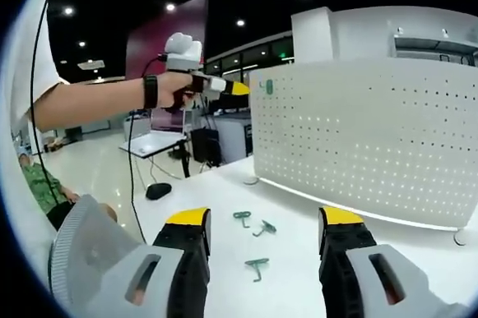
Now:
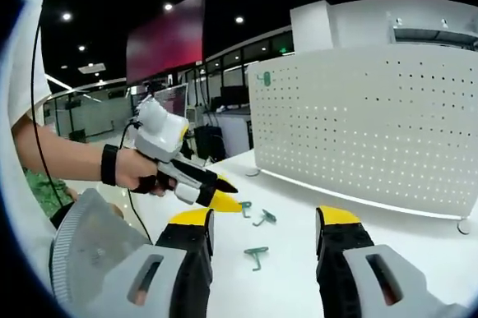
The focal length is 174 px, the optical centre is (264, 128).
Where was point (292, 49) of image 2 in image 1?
[292, 55]
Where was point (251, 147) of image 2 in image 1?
[248, 153]
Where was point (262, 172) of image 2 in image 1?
[261, 181]
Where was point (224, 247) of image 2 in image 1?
[224, 258]
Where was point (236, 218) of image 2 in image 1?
[235, 227]
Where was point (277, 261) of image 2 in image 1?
[278, 272]
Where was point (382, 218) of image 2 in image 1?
[381, 229]
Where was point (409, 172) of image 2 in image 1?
[409, 185]
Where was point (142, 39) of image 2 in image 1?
[143, 38]
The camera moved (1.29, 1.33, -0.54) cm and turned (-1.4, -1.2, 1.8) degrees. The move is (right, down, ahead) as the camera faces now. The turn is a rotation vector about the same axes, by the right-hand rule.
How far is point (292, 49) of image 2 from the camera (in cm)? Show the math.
Match in image 1: (292, 55)
Lens distortion: too large to triangulate
Depth by eye ≈ 351.9 cm
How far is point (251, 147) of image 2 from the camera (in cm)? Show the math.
Match in image 1: (248, 153)
Lens distortion: small
With the camera's turn undone = (248, 153) rotated by (1.4, 1.2, -1.8) degrees = (252, 149)
Shift in y = 149 − 147 = 2 px, too small to triangulate
Depth by eye ≈ 249.8 cm
